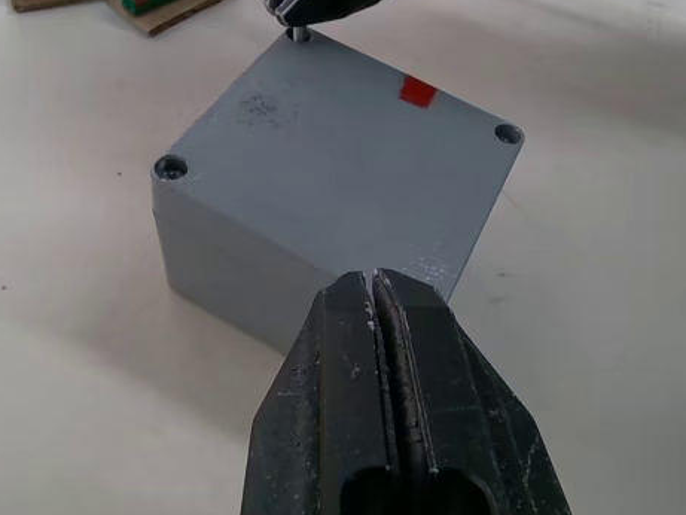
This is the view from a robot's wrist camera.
The camera depth at the point at x=203, y=258 is 15.5 cm.
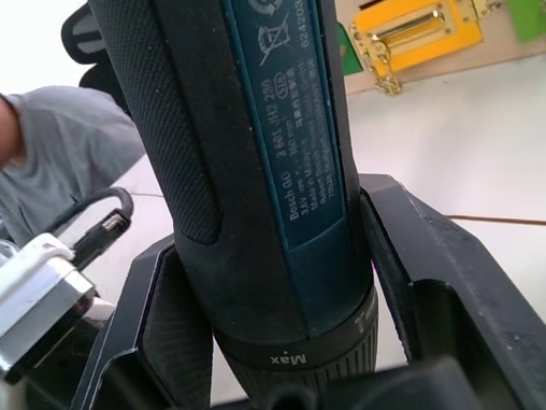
The camera depth at the grey shirt @ x=40, y=161 is 87.9 cm.
